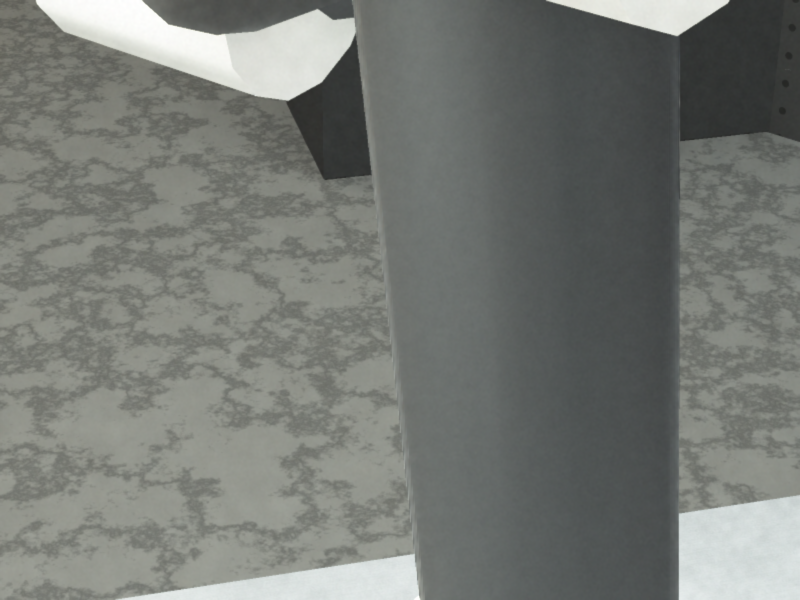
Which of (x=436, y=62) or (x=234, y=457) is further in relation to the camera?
(x=234, y=457)

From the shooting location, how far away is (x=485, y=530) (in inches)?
15.15

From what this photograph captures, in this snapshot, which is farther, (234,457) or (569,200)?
(234,457)

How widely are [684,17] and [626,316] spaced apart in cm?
6.6

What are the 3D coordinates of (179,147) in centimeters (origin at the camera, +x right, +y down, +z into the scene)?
(-33.3, -23.0, 303.1)

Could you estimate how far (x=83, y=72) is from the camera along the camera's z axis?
10.704 feet

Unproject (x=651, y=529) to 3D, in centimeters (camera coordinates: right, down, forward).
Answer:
(4.9, 4.5, 39.4)

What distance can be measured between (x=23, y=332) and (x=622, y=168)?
229.4cm

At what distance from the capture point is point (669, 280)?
0.363m

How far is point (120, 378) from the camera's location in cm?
247.8

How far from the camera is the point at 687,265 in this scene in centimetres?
273.5

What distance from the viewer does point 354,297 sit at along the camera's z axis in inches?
104.45

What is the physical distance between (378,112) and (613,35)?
4.5 centimetres

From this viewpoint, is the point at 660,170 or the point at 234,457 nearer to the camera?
the point at 660,170

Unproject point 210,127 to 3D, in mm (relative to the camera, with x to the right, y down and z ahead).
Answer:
(-292, -266, 3091)

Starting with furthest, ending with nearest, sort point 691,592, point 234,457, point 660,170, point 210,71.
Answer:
point 234,457 → point 691,592 → point 210,71 → point 660,170

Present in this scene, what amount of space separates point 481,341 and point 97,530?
1907mm

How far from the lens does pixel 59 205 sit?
9.406ft

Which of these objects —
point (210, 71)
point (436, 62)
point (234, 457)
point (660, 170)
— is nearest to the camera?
point (436, 62)

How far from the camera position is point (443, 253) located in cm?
34.6

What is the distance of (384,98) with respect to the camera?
33.7 cm

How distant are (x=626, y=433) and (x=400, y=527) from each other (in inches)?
73.47
